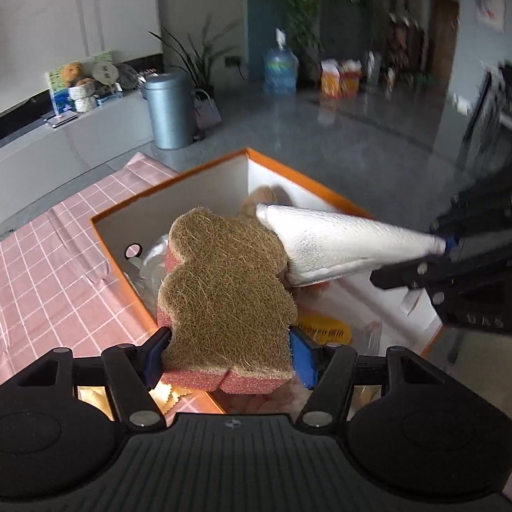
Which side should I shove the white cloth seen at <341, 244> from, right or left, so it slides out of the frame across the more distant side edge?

right

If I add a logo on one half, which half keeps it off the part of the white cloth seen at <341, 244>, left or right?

left

